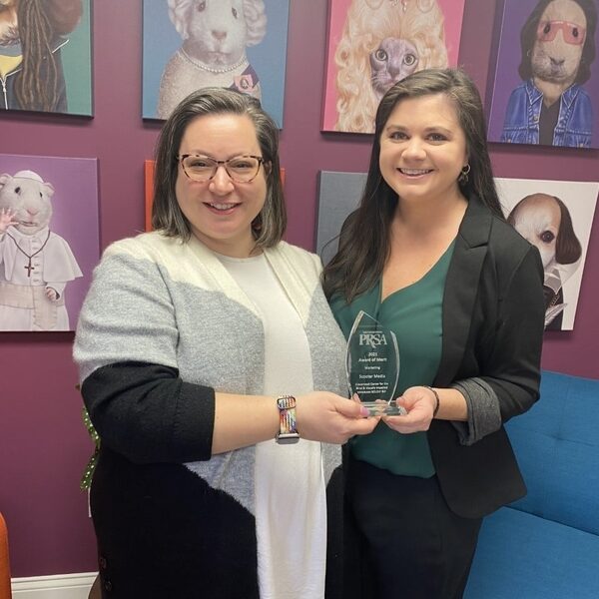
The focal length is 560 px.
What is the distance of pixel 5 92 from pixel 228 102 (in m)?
0.87

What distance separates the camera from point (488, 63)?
72.4 inches

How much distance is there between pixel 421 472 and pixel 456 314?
0.37 meters

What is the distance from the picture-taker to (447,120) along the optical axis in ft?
3.92

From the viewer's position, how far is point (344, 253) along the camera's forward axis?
1391mm

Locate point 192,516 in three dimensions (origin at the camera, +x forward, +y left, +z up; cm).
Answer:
(108, 21, -42)

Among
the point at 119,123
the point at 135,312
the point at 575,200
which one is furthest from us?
the point at 575,200

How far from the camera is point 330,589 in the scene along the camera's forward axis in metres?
1.27

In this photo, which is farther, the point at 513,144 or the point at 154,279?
the point at 513,144

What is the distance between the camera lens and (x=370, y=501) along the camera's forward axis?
1306 mm

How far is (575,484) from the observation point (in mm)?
1772

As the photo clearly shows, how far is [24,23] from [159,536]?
4.64ft

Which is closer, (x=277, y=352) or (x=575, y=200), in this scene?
(x=277, y=352)

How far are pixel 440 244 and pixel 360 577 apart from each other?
2.82 ft

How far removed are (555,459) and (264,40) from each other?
1611mm

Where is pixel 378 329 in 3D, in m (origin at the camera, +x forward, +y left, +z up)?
(1.17, -0.17, -0.06)

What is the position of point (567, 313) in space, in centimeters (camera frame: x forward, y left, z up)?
(209, -100, -5)

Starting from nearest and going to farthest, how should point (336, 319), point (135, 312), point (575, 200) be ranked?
1. point (135, 312)
2. point (336, 319)
3. point (575, 200)

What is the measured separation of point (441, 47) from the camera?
178 cm

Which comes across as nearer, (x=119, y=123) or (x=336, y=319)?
(x=336, y=319)

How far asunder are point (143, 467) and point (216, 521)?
175 mm

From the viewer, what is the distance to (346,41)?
1.74 m

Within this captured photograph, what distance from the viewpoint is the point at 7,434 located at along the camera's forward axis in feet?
6.06
